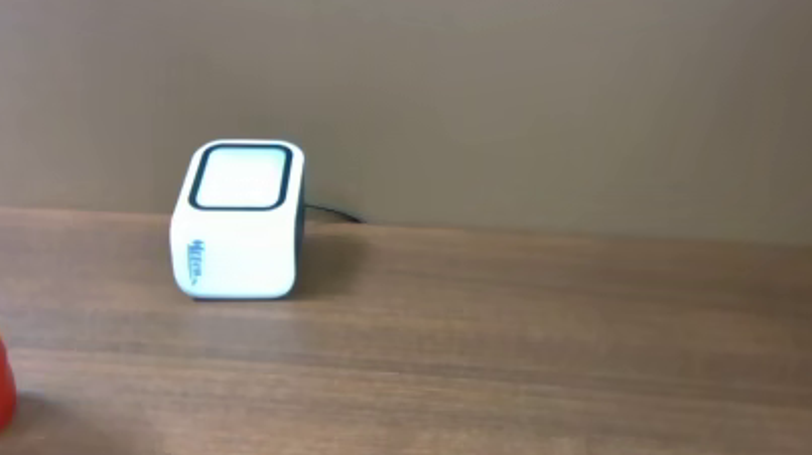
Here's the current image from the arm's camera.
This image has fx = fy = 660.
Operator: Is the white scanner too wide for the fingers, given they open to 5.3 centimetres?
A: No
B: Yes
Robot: B
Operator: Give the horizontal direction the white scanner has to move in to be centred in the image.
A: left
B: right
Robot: B
